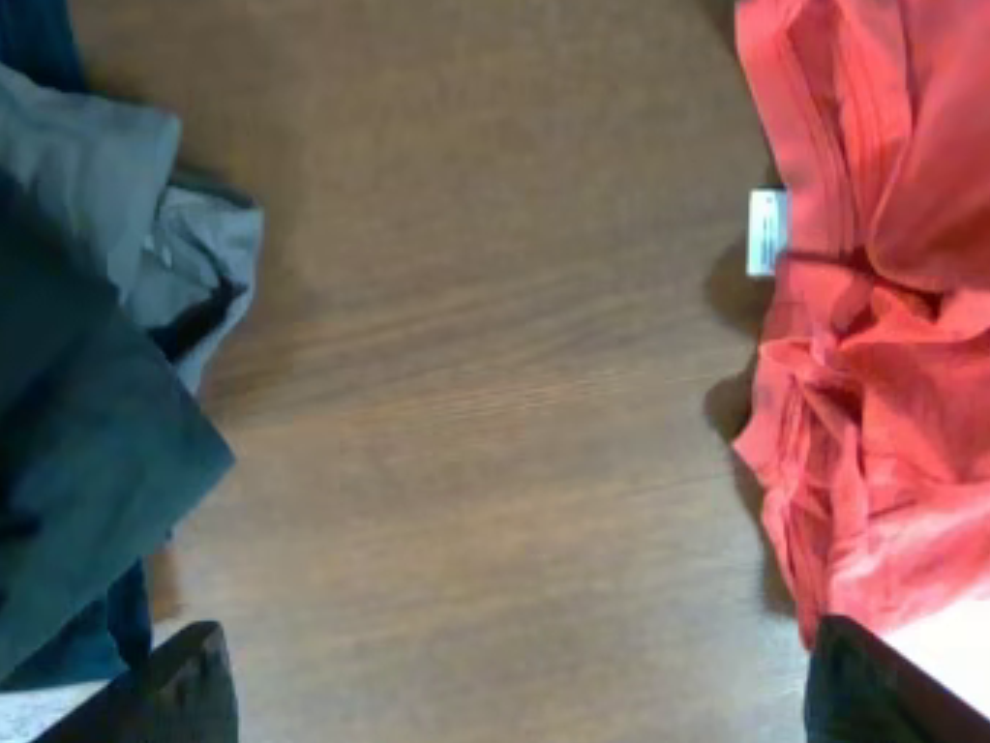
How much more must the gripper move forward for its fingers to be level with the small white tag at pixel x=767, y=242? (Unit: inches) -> 11.0 in.
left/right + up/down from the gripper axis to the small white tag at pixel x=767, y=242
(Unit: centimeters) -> 9.4 cm right, then 5.9 cm down.
